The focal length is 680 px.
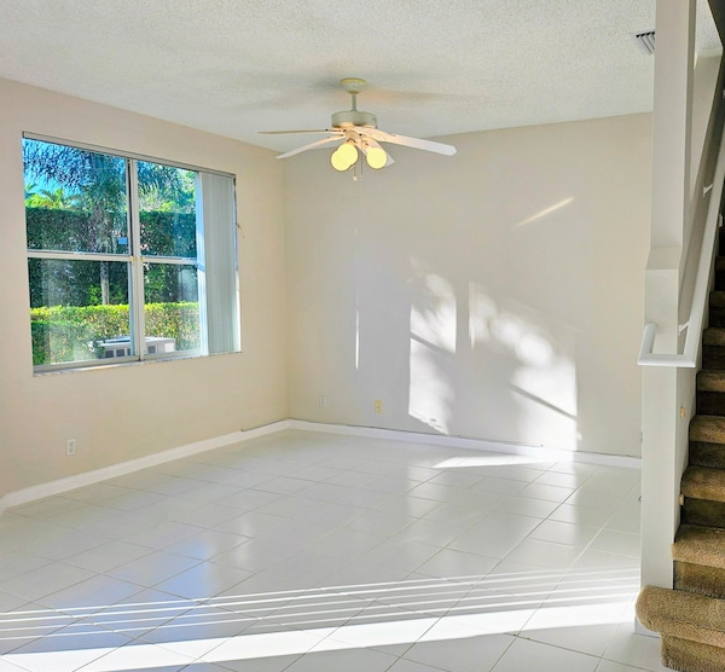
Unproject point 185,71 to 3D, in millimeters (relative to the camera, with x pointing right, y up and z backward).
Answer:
(-1046, 1559, -4028)

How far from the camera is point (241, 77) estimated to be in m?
4.15

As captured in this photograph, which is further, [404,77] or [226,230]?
[226,230]

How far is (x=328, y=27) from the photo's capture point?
3.37m

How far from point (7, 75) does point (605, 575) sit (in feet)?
14.2

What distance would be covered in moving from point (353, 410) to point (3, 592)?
12.1ft

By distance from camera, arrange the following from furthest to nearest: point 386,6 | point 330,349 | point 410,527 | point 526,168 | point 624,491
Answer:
point 330,349, point 526,168, point 624,491, point 410,527, point 386,6

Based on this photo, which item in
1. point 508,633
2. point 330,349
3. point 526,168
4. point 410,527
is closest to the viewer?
point 508,633

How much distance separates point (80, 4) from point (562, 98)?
9.91 ft

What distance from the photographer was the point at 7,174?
4.19 metres

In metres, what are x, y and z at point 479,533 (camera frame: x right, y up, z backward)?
(0.64, -1.08, -3.72)

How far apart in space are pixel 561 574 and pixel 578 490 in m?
1.45

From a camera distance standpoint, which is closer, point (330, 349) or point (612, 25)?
point (612, 25)

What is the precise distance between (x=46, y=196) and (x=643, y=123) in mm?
4169

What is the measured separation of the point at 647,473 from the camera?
2.60 metres

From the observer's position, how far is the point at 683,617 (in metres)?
2.36

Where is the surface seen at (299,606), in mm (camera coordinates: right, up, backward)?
(-267, -1137, -2865)

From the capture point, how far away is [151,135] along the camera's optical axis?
514 centimetres

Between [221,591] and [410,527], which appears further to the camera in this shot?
[410,527]

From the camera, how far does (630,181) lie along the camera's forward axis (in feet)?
16.4

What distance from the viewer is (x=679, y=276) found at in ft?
8.54

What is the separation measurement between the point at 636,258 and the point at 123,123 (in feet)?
12.6

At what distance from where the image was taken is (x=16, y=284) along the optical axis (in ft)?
13.9
